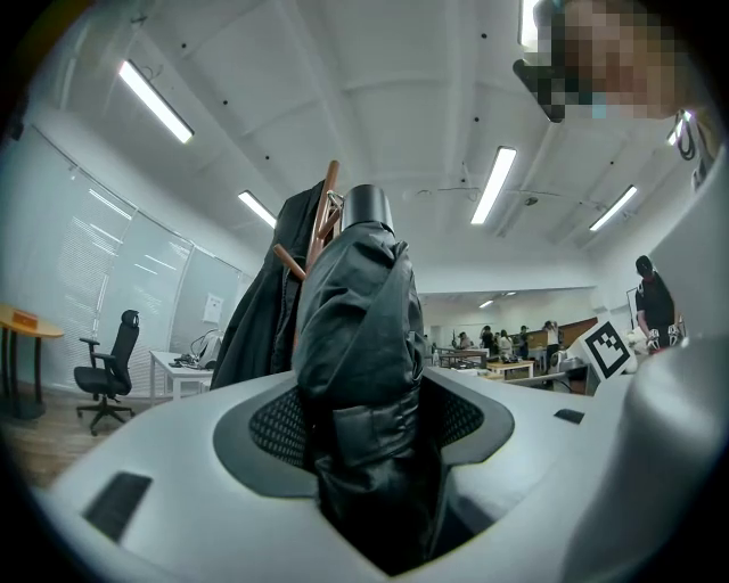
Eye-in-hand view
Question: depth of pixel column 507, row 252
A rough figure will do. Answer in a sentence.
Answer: It's about 3.3 m away.

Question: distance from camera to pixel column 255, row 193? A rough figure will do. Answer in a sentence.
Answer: It's 2.7 m away.

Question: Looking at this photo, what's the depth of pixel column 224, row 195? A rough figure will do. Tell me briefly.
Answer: 2.6 m or so.

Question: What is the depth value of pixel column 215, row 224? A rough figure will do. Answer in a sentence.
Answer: Pixel column 215, row 224 sits about 2.7 m away.

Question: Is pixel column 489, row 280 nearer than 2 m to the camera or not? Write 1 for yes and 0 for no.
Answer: 0

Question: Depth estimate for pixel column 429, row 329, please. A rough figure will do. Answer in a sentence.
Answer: Pixel column 429, row 329 sits about 4.9 m away.

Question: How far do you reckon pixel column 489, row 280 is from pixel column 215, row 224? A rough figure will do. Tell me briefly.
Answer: Roughly 6.0 m.

